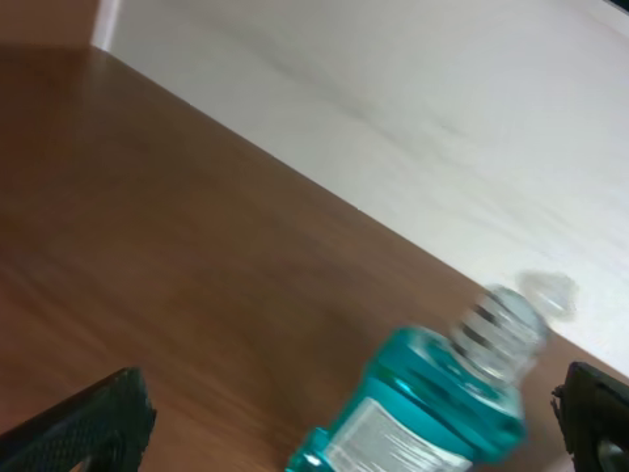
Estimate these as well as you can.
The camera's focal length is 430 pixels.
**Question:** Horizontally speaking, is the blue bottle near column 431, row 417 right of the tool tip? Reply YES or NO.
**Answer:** YES

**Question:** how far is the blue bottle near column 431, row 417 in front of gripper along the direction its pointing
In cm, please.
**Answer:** 6.7 cm

